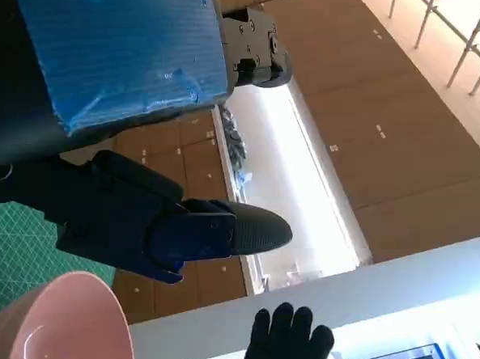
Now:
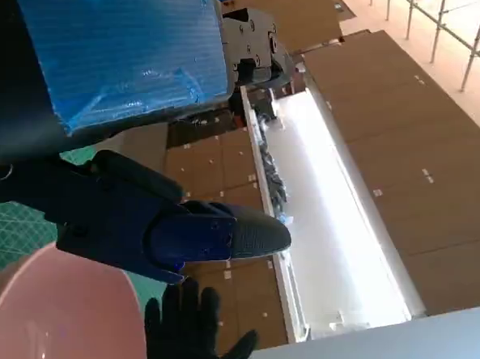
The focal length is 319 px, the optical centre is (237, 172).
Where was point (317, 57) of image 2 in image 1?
[278, 6]
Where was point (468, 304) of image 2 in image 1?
[409, 249]
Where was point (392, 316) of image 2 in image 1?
[343, 263]
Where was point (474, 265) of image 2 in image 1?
[417, 214]
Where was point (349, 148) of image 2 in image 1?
[307, 103]
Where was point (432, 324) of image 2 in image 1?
[380, 271]
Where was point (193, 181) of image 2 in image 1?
[149, 138]
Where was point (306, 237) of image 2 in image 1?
[264, 192]
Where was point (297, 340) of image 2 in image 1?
[255, 292]
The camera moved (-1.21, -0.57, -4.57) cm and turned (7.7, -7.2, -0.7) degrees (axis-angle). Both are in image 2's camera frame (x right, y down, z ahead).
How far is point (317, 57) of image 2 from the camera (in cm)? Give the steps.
In image 1: (278, 6)
Lens distortion: small
Corrected for the turn = (278, 6) rotated by (-7.7, 7.2, 0.7) degrees = (318, 55)
Parallax in y = 55 - 57 = -2 px, too small to triangulate
Depth by eye ~ 332.1 cm
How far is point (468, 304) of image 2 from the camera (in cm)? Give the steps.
In image 1: (409, 249)
Lens distortion: small
Corrected for the turn = (409, 249) rotated by (-7.7, 7.2, 0.7) degrees = (473, 308)
Parallax in x = 473 - 468 = 5 px, too small to triangulate
Depth by eye ~ 152.5 cm
